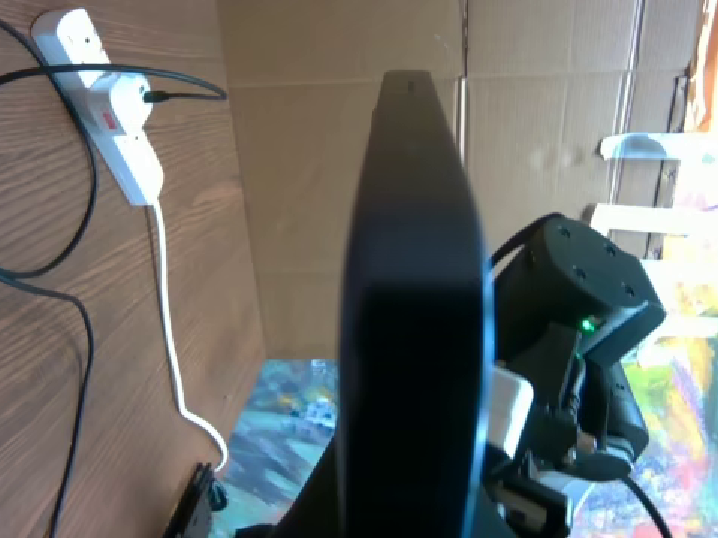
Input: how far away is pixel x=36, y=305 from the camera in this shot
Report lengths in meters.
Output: 0.415 m.
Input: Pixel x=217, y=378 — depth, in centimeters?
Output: The depth is 81.0 cm.
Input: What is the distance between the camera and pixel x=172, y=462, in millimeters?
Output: 648 mm or so.
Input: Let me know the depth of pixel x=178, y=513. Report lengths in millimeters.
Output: I'd estimate 643 mm.
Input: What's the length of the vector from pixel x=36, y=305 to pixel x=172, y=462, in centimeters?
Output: approx 32.5 cm
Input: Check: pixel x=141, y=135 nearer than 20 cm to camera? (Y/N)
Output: N.
